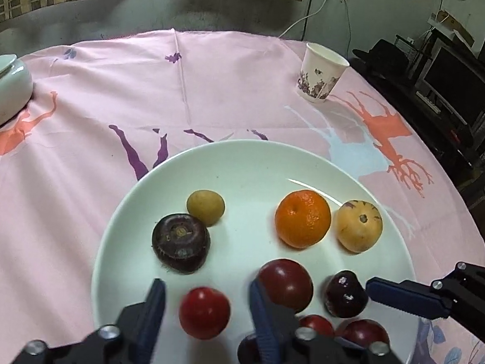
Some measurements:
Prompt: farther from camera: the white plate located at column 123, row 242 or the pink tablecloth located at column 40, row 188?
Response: The pink tablecloth.

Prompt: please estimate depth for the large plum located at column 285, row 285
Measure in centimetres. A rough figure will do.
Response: Approx. 15 cm.

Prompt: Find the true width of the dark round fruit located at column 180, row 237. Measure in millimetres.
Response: Approx. 41 mm.

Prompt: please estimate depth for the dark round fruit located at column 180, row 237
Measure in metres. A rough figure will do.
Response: Approx. 0.17 m.

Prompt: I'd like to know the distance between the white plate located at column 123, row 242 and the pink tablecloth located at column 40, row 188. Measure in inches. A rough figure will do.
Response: Approx. 5 in.

